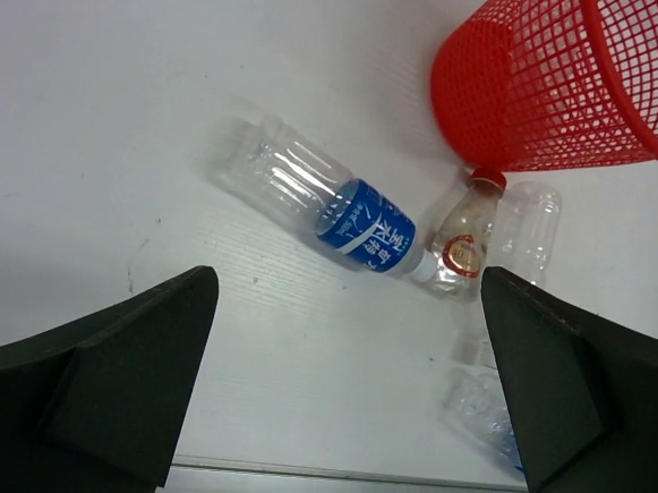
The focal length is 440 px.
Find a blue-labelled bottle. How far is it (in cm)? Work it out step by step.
Location: (288, 176)
Edges: (240, 142), (428, 280)
Size in pixels = √((428 − 240)² + (280 − 142)²) = 233 px
Actual size ≈ 21.0 cm
Depth = focal length × actual size / size in pixels = 440 × 21.0 / 233 = 39.7 cm
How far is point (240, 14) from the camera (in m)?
0.391
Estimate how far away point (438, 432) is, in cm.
45.7
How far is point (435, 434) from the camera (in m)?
0.455
